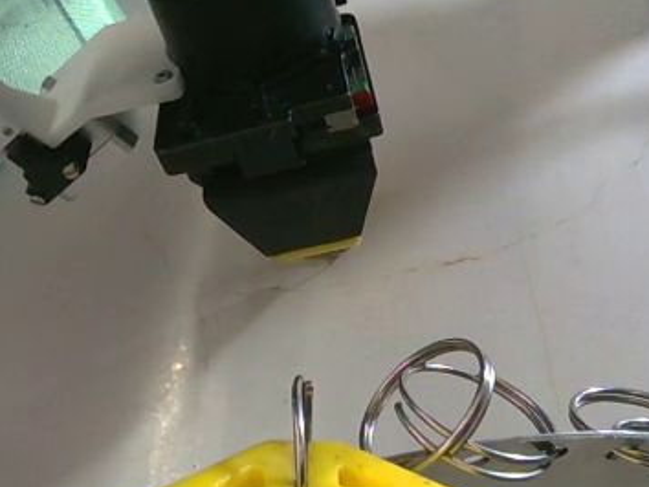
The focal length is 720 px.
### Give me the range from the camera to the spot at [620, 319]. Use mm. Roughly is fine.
262 mm

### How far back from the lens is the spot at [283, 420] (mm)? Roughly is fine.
270 mm

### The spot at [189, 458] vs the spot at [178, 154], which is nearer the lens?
the spot at [178, 154]

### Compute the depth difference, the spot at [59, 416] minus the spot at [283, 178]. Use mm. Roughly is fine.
54 mm

